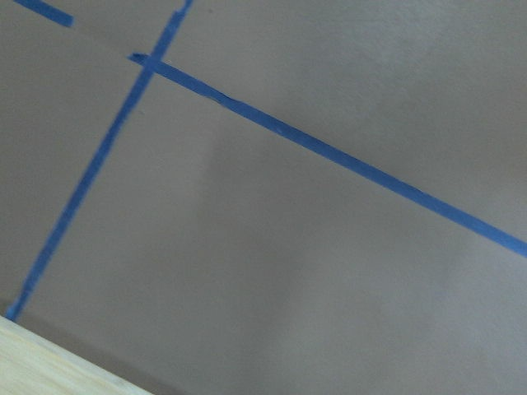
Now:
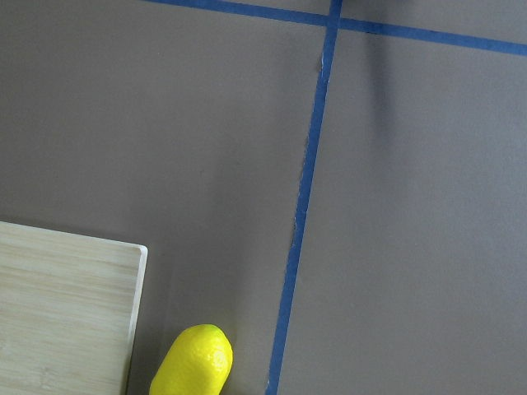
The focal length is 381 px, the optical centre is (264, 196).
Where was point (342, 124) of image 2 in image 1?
out of view
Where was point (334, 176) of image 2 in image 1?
out of view
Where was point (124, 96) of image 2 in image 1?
[358, 306]
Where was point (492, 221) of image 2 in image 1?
out of view
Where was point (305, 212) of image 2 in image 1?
out of view
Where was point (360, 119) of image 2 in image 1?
out of view
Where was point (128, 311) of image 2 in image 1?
out of view
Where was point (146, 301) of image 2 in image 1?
out of view
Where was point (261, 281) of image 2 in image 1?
out of view
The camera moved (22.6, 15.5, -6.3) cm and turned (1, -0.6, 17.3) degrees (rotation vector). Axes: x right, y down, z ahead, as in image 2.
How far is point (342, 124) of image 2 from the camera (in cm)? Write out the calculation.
Match in image 1: out of view, so can't triangulate
Depth ≈ 34.3 cm
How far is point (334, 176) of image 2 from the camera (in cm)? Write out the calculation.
Match in image 1: out of view, so can't triangulate
Depth ≈ 34.2 cm
